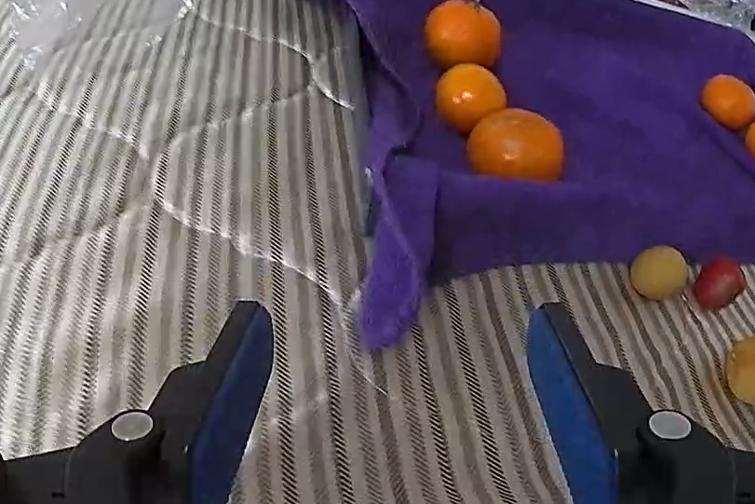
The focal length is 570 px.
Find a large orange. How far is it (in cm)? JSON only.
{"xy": [510, 141], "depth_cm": 23.1}
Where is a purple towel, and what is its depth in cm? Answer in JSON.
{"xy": [613, 70], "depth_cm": 35.2}
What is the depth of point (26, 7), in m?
0.232
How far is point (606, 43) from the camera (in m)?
0.376
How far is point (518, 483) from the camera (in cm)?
15.7
